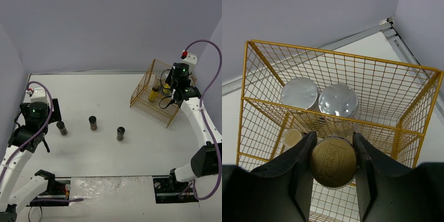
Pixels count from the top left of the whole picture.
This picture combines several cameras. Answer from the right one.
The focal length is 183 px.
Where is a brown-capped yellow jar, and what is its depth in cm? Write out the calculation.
Position in the image: (333, 162)
Edges: (333, 137), (333, 188)
Size in pixels = 188 - 137 = 51 px
Real size ≈ 2.9 cm
Depth = focal length * real size / size in pixels = 183 * 2.9 / 51 = 10.4 cm
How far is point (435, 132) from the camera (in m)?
0.405
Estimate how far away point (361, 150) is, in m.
0.102
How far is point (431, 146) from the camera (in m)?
0.396
